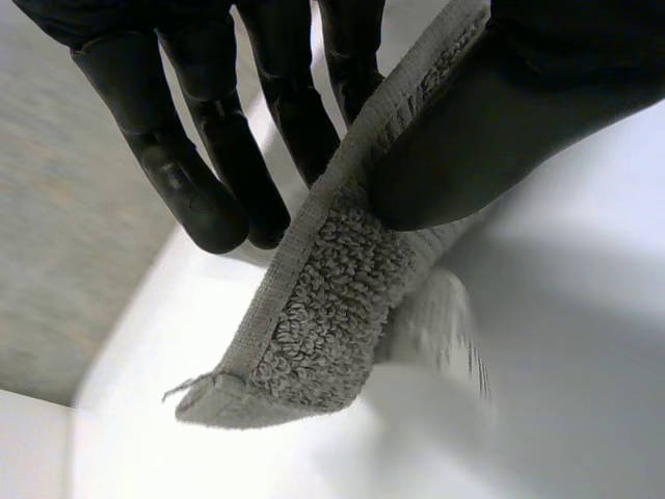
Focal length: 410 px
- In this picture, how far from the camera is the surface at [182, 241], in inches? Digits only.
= 21.7
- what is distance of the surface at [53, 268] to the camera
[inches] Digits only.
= 21.2
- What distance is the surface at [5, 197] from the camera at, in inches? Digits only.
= 19.7
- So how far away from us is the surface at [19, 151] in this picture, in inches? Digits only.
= 19.7
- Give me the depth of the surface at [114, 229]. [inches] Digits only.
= 22.4
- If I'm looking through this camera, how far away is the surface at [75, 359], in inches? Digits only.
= 22.4
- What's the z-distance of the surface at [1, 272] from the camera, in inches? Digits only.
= 20.1
